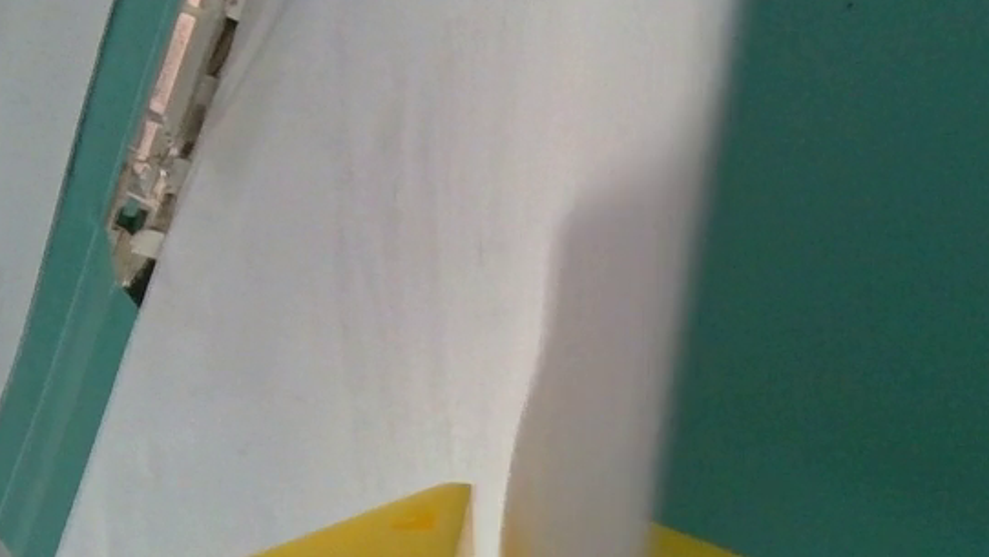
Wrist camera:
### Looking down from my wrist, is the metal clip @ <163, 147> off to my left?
Yes

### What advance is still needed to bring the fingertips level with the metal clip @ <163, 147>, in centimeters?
11.5 cm or so.

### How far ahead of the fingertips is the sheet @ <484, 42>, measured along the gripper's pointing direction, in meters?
Approximately 0.090 m.

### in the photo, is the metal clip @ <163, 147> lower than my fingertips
No.

